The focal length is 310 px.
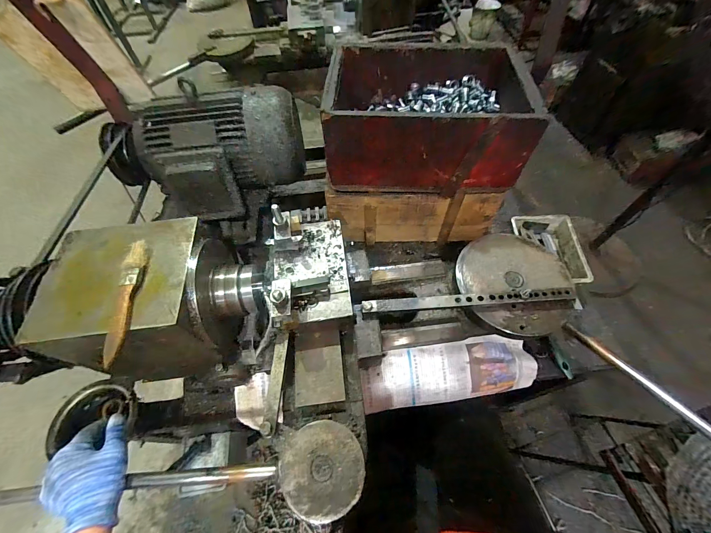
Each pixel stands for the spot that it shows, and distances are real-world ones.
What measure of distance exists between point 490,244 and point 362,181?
25.9cm

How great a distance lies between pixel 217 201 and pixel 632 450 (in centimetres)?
89.3

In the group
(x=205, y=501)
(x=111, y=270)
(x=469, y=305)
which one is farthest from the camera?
(x=205, y=501)

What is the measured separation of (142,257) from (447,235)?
0.567m

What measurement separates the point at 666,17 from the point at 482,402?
1.868 meters

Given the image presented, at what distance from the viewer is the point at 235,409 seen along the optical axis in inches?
21.95

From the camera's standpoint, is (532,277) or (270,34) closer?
(532,277)

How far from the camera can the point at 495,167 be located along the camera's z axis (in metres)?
0.531

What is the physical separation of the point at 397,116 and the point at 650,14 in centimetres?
182.5

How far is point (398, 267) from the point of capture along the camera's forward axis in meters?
0.547

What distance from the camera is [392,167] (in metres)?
0.544

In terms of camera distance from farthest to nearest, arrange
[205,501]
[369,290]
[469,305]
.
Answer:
1. [205,501]
2. [369,290]
3. [469,305]

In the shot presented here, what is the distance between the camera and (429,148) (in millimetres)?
507

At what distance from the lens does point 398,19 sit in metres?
0.958

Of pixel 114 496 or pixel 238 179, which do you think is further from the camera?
pixel 238 179

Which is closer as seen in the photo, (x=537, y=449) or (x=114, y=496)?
(x=114, y=496)

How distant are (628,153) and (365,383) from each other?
6.921 feet

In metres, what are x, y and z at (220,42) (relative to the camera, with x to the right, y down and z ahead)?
(-0.467, -0.776, 1.057)

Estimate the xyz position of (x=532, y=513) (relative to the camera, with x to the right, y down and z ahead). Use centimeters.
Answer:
(28.3, 39.5, 48.9)

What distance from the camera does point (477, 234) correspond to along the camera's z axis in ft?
2.245

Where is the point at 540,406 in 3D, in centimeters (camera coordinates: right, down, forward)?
(71.4, 53.9, 118.0)

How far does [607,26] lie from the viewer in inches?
64.13

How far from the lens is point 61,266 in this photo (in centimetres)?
37.5
